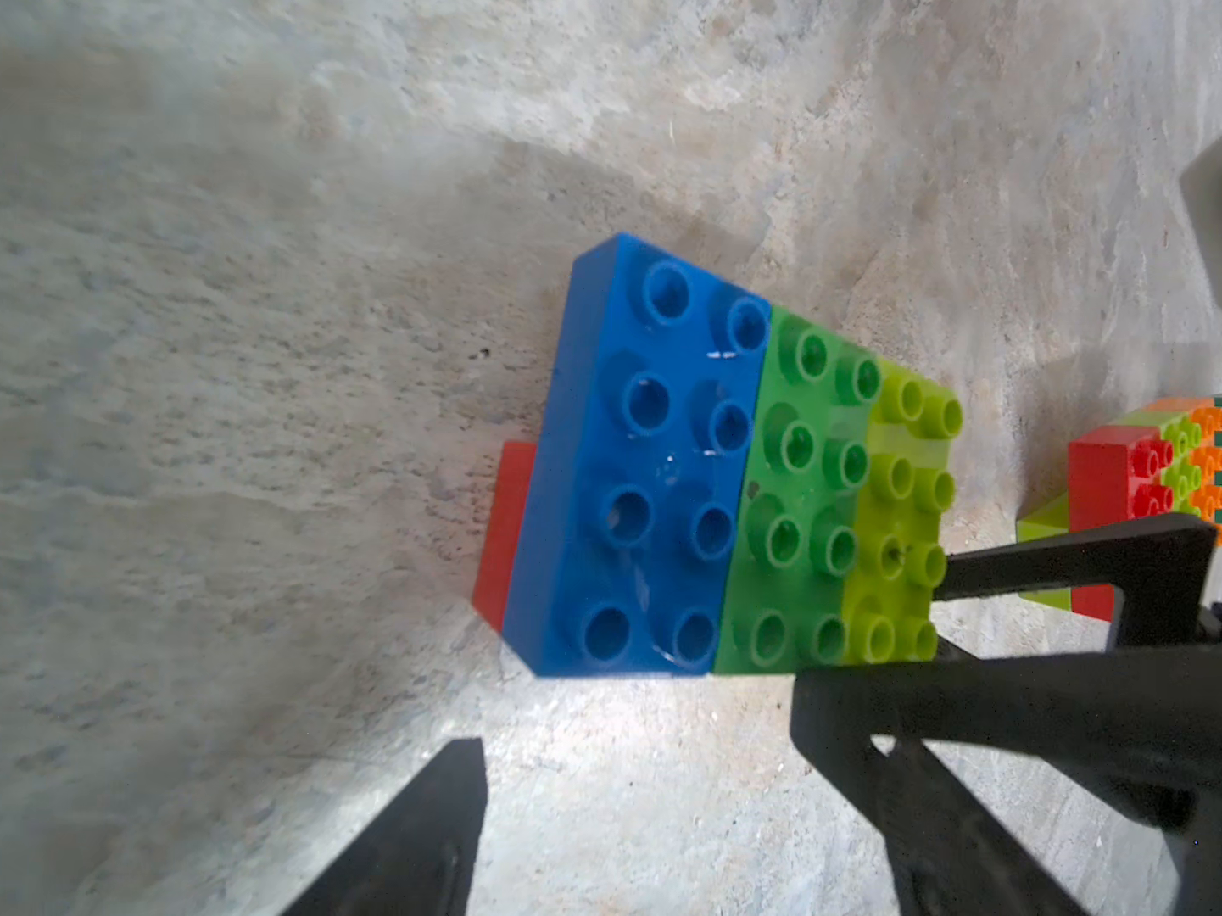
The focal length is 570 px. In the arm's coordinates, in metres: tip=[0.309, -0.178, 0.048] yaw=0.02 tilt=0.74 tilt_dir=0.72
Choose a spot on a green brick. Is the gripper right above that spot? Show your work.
Green brick: pixel (783, 631)
Where the gripper would land: (594, 677)
Offset right in the image ≈ 0.021 m
Offset up in the image ≈ 0.015 m
Image right, in the arm's axes = (cos(yaw), sin(yaw)) = (cos(0.02), sin(0.02)) = (1.000, 0.020)
Image up, in the arm's axes = (-sin(yaw), cos(yaw)) = (-0.020, 1.000)
Move = offset right × image right + offset up × image up = 0.021 × (1.000, 0.020) + 0.015 × (-0.020, 1.000) = (0.021, 0.015) m
Target = tip + move = (0.309, -0.178) + (0.021, 0.015) = (0.330, -0.163) m
Distance to move = √(0.021² + 0.015²) = 0.026 m
Lined up (within 0.02 m)? 0.026 ≥ 0.02, so no
